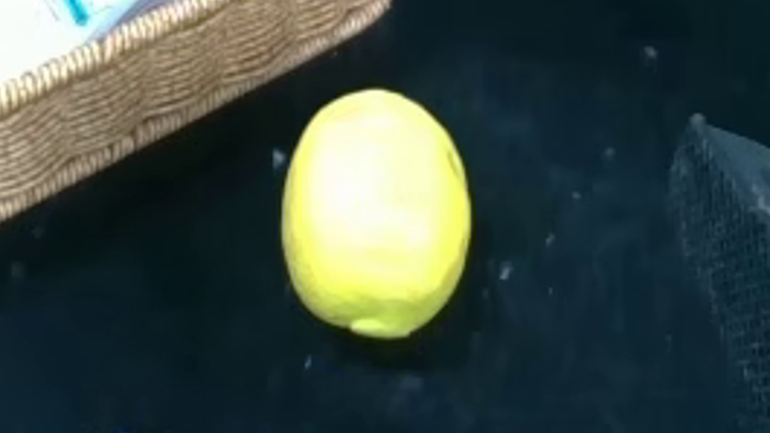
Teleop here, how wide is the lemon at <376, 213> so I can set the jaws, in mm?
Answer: A grasp on the lemon at <376, 213> requires a jaw opening of about 58 millimeters.
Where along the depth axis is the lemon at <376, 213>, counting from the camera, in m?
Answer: The depth of the lemon at <376, 213> is 0.279 meters.
